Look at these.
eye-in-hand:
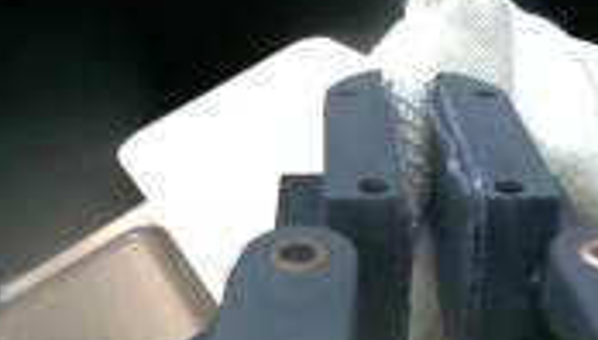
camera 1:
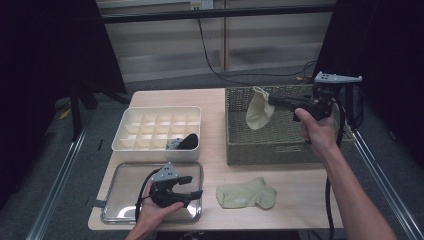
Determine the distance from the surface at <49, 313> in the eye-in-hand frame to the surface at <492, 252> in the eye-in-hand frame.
Taking depth into account, the surface at <49, 313> in the eye-in-hand frame and the surface at <492, 252> in the eye-in-hand frame are 56.0 centimetres apart.
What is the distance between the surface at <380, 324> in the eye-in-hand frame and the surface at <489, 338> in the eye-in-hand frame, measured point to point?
A string stretched from the surface at <380, 324> in the eye-in-hand frame to the surface at <489, 338> in the eye-in-hand frame would measure 1.2 centimetres.
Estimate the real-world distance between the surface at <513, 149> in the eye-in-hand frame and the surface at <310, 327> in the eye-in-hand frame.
The 3D distance between the surface at <513, 149> in the eye-in-hand frame and the surface at <310, 327> in the eye-in-hand frame comes to 3.6 centimetres.
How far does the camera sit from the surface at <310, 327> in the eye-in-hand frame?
The camera is separated from the surface at <310, 327> in the eye-in-hand frame by 6.2 centimetres.
